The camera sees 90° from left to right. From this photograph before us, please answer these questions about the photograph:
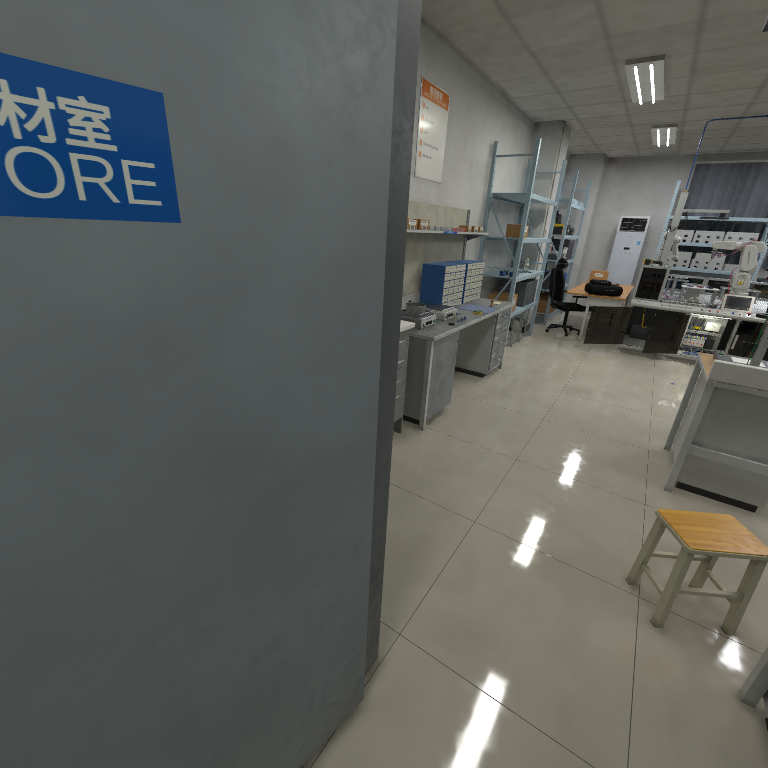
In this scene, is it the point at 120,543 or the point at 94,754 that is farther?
the point at 94,754

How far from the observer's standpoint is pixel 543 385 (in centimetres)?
423.4

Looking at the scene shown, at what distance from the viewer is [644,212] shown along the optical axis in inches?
296.50

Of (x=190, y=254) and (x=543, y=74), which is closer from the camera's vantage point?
(x=190, y=254)

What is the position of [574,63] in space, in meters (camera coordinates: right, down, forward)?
(1.749, -2.943, 3.532)

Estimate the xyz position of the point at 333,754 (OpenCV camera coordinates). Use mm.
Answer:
(-158, 1162, 1206)

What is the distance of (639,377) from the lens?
15.216 ft

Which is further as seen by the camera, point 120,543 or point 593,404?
point 593,404

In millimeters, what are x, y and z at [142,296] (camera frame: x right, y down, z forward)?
(-311, -113, 495)

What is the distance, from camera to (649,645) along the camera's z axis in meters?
1.581

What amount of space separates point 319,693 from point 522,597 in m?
1.047

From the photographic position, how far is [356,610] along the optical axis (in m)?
1.124

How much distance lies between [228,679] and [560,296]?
651.4 cm

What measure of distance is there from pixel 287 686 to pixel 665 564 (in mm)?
1972

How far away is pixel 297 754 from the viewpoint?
3.704ft

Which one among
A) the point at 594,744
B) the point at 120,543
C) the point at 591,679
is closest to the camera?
the point at 120,543

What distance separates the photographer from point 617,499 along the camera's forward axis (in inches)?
96.59

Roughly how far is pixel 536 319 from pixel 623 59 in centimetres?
445.6

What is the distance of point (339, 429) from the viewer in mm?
838

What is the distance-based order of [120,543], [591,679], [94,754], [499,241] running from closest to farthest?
1. [120,543]
2. [94,754]
3. [591,679]
4. [499,241]

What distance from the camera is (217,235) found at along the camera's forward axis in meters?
0.538

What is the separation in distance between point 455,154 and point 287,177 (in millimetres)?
3906

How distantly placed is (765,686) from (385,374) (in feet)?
5.738
